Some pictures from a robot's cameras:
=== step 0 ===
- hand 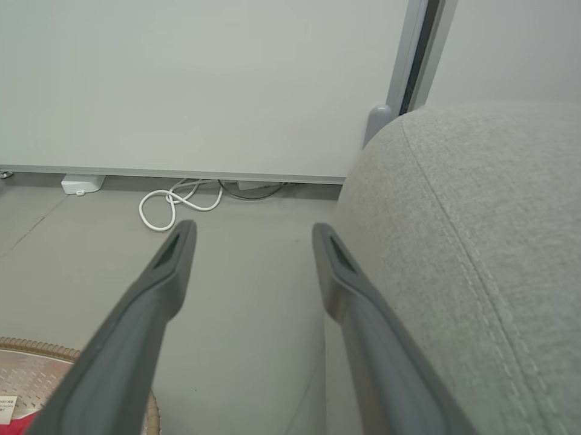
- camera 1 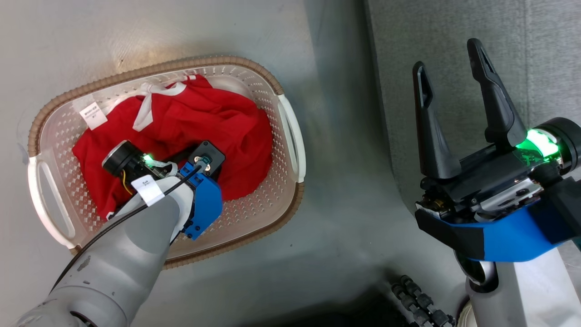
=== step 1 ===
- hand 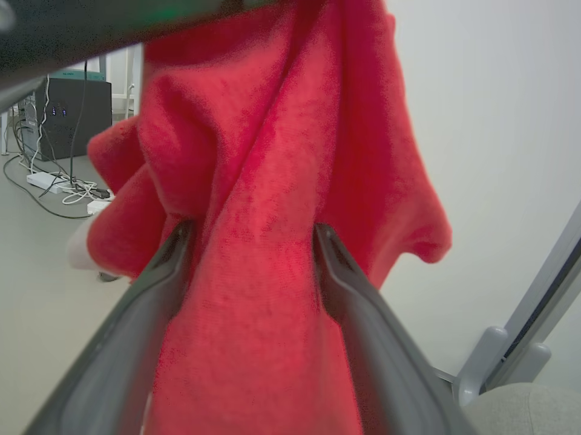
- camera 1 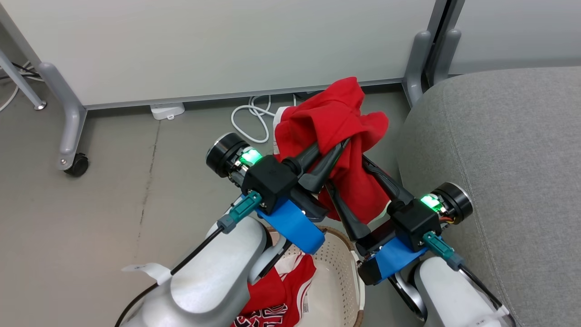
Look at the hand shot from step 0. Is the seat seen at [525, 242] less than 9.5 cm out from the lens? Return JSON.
{"answer": false}
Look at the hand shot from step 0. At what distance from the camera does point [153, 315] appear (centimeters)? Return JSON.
{"answer_cm": 6.9}
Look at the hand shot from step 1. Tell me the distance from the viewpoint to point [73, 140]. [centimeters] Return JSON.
{"answer_cm": 169.6}
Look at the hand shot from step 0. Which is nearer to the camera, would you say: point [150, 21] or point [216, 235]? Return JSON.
{"answer": "point [150, 21]"}
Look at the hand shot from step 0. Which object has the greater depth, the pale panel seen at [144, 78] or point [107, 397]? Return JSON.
{"answer": "pale panel seen at [144, 78]"}
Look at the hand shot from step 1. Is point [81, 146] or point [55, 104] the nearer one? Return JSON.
{"answer": "point [55, 104]"}
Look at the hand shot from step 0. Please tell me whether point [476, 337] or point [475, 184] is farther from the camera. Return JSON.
{"answer": "point [475, 184]"}
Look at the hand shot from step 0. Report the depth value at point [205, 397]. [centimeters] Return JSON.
{"answer_cm": 39.0}
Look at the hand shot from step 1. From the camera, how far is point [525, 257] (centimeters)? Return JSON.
{"answer_cm": 58.9}
